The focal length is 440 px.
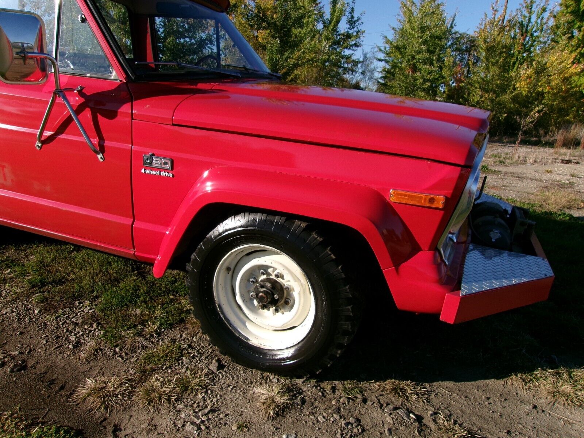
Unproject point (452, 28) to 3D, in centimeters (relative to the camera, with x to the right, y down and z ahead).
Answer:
(631, -747, 1728)

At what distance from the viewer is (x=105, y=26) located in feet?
8.48

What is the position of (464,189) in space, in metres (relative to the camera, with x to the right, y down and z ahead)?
(0.82, -0.14, 2.10)

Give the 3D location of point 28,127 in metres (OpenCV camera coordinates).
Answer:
(-1.62, -0.56, 2.70)

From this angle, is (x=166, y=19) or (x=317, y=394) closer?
(x=317, y=394)

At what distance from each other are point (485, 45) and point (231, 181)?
590 inches

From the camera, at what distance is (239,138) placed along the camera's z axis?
2.26m

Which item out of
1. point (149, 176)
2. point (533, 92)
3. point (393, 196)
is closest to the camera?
point (393, 196)

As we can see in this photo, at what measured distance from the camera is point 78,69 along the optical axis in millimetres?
2637

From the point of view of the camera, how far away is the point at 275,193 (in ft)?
7.00

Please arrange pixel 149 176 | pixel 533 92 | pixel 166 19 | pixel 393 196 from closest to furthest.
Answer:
pixel 393 196
pixel 149 176
pixel 166 19
pixel 533 92

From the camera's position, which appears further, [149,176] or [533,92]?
[533,92]

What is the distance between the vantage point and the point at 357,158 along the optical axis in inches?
83.1

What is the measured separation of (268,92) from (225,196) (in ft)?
2.66

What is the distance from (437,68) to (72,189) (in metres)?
16.2

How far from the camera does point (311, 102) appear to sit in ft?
8.34

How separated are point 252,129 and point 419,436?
171cm

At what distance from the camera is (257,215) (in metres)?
2.25

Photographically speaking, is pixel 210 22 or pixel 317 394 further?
pixel 210 22

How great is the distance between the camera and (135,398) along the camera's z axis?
88.6 inches

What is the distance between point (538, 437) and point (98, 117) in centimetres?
286

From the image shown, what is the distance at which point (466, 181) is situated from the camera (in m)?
2.07

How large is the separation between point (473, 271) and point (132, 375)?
6.36ft
